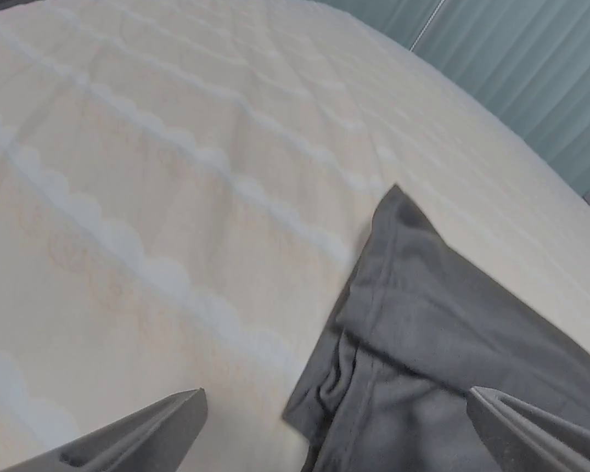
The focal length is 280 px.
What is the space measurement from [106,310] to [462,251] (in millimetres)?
252

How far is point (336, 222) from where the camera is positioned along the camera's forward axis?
187mm

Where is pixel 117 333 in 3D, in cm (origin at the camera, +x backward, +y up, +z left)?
(-9.9, -3.6, 6.9)

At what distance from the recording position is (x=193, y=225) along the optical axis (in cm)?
13.9

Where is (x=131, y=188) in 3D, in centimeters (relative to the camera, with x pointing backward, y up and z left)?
(-13.9, 2.5, 8.5)

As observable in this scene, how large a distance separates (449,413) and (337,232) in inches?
4.94

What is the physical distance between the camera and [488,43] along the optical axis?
3.463 ft

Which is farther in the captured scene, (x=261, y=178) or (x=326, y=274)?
(x=261, y=178)

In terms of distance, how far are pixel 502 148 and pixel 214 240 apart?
75.0 cm

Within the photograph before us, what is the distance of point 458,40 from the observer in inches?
44.35

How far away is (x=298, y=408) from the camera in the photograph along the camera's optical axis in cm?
10.7

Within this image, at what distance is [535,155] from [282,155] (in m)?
1.244

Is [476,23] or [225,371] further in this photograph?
[476,23]

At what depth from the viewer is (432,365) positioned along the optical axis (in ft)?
0.427

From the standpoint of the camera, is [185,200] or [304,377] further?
[185,200]

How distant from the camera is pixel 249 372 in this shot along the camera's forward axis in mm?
111

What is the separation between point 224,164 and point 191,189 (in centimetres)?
3.1

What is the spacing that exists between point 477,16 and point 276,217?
1612 millimetres

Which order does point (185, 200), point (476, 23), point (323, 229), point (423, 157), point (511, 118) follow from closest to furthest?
point (185, 200) → point (323, 229) → point (423, 157) → point (476, 23) → point (511, 118)

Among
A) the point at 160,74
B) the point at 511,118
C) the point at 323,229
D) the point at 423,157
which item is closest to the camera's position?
the point at 323,229

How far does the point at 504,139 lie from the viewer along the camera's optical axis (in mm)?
701

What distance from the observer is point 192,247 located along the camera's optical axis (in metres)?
0.132

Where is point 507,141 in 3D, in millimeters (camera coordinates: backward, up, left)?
(-701, 300, -635)
